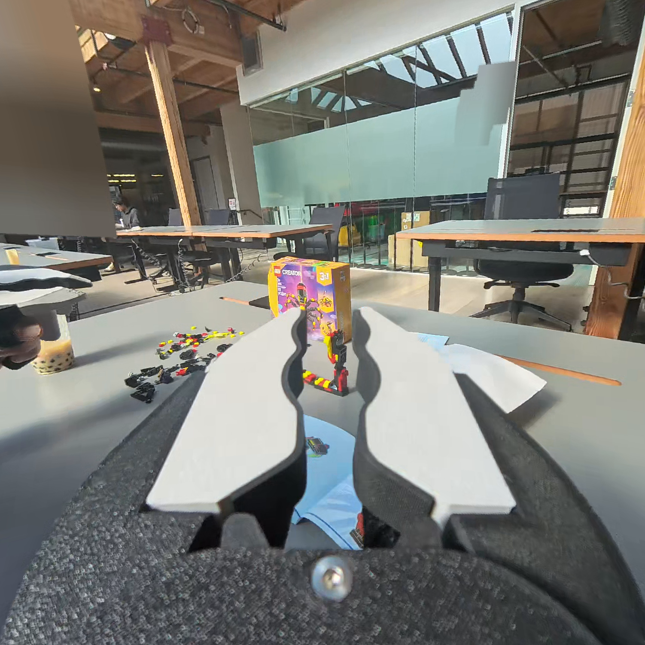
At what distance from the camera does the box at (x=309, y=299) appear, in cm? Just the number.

62.8

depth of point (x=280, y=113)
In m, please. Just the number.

5.165

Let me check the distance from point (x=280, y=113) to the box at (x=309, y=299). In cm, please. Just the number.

543.9

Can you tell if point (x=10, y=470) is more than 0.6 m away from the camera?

no

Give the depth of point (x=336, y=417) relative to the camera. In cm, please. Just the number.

41.3

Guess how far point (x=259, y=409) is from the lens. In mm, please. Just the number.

81

